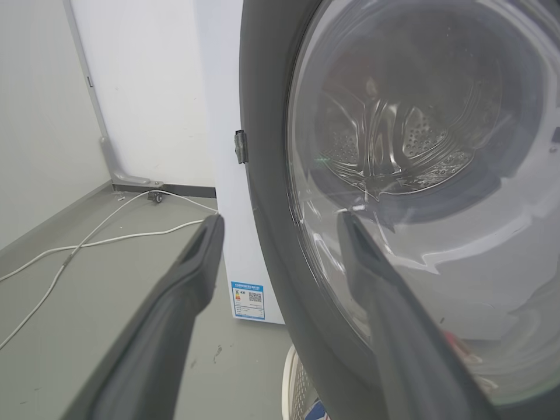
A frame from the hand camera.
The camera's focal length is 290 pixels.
Out of the spot at x=114, y=89 and the spot at x=116, y=318, which is closer in?
A: the spot at x=116, y=318
B: the spot at x=114, y=89
A: the spot at x=116, y=318
What's the camera depth reading for the spot at x=93, y=61?
A: 169 cm
B: 475 cm
C: 283 cm
D: 101 cm
D: 101 cm
Work out how far the spot at x=114, y=89 is from the spot at x=116, y=318.
A: 165 cm
B: 81 cm
C: 40 cm
B: 81 cm
Say the depth of the spot at x=11, y=228.
A: 133 cm
B: 84 cm
B: 84 cm
Please report the distance between the lens and the spot at x=254, y=308.
A: 64 cm
B: 216 cm
C: 117 cm
A: 64 cm
How far from the spot at x=11, y=228 is the spot at x=254, y=308?
A: 77 cm
B: 167 cm
C: 360 cm
A: 77 cm
Tell me the distance from the camera to the spot at x=185, y=47.
A: 176 cm
B: 93 cm
B: 93 cm
The spot at x=69, y=357 and the spot at x=185, y=47: distance?
A: 939 cm
B: 433 cm
C: 92 cm
D: 199 cm
C: 92 cm
